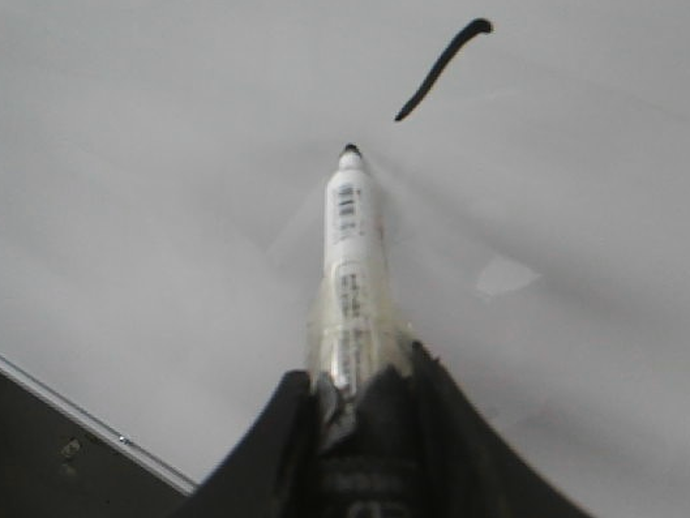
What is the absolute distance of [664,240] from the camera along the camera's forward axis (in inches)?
6.59

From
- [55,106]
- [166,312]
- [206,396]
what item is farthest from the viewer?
[206,396]

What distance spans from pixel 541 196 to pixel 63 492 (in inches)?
43.37

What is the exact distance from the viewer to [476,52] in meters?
0.17

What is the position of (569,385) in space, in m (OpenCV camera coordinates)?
(0.072, 0.041, 0.208)

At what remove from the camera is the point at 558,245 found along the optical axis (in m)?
0.18

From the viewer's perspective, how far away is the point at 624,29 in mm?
146

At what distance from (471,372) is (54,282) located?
0.23m

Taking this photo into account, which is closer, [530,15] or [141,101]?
[530,15]

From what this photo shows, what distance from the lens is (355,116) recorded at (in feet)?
0.64

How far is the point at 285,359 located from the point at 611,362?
0.443ft

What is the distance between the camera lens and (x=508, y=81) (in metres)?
0.17

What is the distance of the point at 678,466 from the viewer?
203 millimetres

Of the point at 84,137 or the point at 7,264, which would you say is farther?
the point at 7,264

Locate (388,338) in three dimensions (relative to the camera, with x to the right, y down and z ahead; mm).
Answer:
(8, 15, 124)

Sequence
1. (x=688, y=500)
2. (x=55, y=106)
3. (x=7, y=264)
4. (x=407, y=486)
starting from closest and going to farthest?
(x=407, y=486) → (x=688, y=500) → (x=55, y=106) → (x=7, y=264)

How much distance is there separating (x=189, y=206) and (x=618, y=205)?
0.16 m

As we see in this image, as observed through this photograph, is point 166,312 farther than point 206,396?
No

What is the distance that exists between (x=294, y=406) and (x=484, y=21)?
11.2 centimetres

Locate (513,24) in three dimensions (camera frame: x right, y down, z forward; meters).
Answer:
(0.042, -0.058, 0.157)

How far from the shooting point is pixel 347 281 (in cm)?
13.6

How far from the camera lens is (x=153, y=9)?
0.688 feet

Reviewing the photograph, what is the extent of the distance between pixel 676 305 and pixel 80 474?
109.7 centimetres
